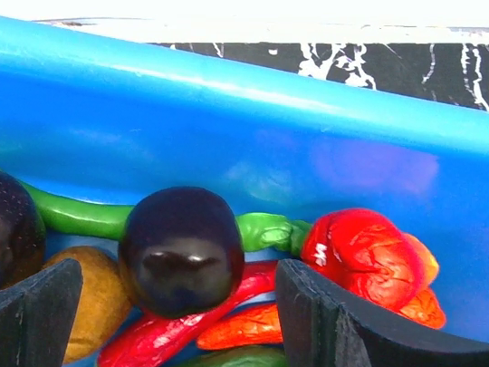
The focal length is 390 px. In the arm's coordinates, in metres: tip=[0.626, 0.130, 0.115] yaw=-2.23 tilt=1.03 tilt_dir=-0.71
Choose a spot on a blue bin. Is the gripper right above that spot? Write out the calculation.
Blue bin: pixel (114, 120)
Spot straight below the gripper: (174, 268)
Offset right in the picture ≈ -0.024 m
Offset up in the picture ≈ 0.054 m
Picture right, in the arm's axes = (cos(yaw), sin(yaw)) = (cos(-2.23), sin(-2.23)) = (-0.612, -0.790)
Picture up, in the arm's axes = (-sin(yaw), cos(yaw)) = (0.790, -0.612)
Move = offset right * picture right + offset up * picture up = -0.024 * (-0.612, -0.790) + 0.054 * (0.790, -0.612) = (0.057, -0.014) m
New position = tip + move = (0.626, 0.130) + (0.057, -0.014) = (0.683, 0.116) m
Length of the move = sqrt(0.057^2 + (-0.014)^2) = 0.059 m
Lined up (within 0.02 m)? 0.059 >= 0.02, so no
